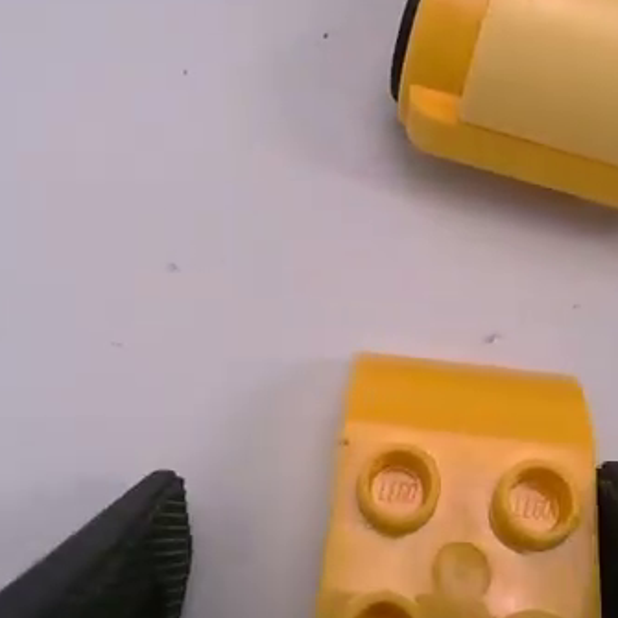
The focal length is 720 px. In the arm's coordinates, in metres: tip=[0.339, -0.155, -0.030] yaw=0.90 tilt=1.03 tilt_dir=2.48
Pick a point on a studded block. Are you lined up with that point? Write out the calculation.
Studded block: pixel (463, 519)
Spot straight below the gripper: (390, 508)
Offset right in the picture ~ 0.010 m
Offset up in the picture ~ -0.004 m
Picture right, in the arm's axes = (cos(yaw), sin(yaw)) = (cos(0.90), sin(0.90)) = (0.622, 0.783)
Picture up, in the arm's axes = (-sin(yaw), cos(yaw)) = (-0.783, 0.622)
Move = offset right * picture right + offset up * picture up = 0.010 * (0.622, 0.783) + (-0.004) * (-0.783, 0.622) = (0.009, 0.005) m
New position = tip + move = (0.339, -0.155) + (0.009, 0.005) = (0.348, -0.150) m
Length of the move = sqrt(0.009**2 + 0.005**2) = 0.010 m
Lined up (within 0.02 m)? 0.010 < 0.02, so yes
